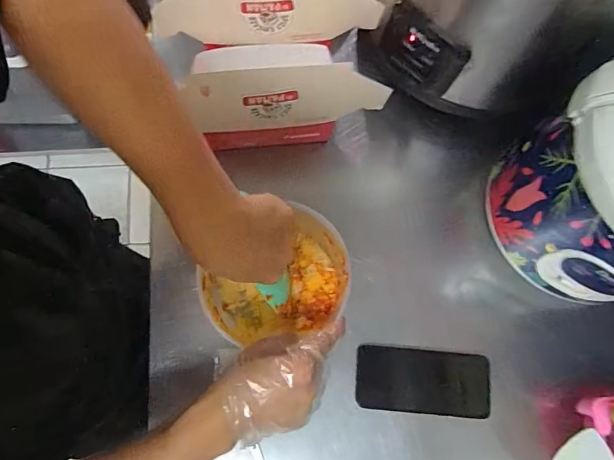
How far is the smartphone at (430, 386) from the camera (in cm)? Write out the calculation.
Edges: (355, 376), (490, 388)
True size across the view ~ 17.8 cm
Size in pixels = sqrt((490 - 355)**2 + (388 - 376)**2) = 136 px
Focal length ~ 410 px
Distance from the camera = focal length * true size / size in pixels = 410 * 17.8 / 136 = 53.7 cm
